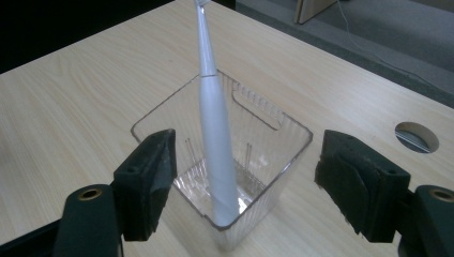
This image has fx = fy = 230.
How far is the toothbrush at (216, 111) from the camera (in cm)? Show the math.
Physical size ≈ 2.3 cm
Edges: (200, 113), (227, 110)
Apparent size = √((227 − 200)² + (113 − 110)²) = 27 px
Depth = focal length × physical size / apparent size = 230 × 2.3 / 27 = 19.6 cm
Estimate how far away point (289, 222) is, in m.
0.237
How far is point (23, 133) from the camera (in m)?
0.316
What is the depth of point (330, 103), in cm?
33.3
